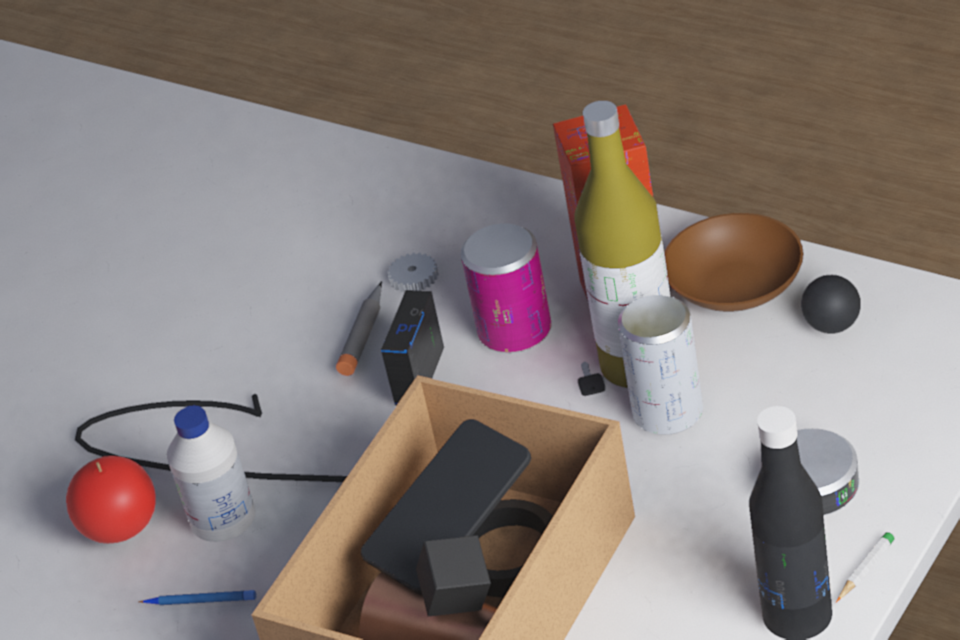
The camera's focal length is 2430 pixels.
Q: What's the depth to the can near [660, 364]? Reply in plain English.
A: Roughly 7 ft.
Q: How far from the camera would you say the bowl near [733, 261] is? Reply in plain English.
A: It's 8 ft away.
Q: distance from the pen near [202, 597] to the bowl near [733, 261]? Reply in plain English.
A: 2 ft
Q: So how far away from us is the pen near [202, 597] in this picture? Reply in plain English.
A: Somewhere near 7 ft.
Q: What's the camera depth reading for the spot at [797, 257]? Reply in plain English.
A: Maybe 8 ft.
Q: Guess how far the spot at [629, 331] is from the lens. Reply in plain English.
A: I'd estimate 7 ft.
